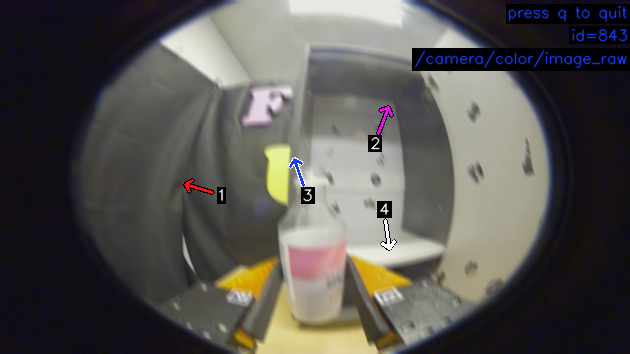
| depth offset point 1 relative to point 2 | 16.9 centimetres |
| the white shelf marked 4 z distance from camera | 35.2 centimetres |
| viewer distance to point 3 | 27.3 centimetres |
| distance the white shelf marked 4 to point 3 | 35.7 centimetres |
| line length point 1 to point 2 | 132.0 centimetres |
